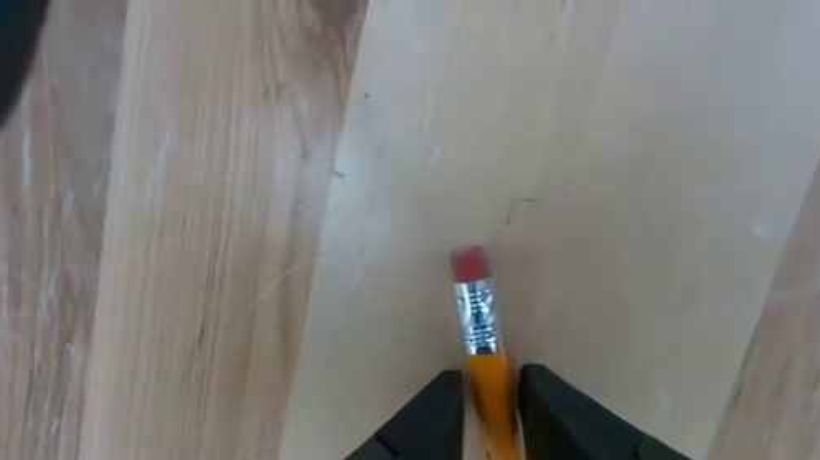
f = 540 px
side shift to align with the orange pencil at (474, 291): Left: 0.5cm.
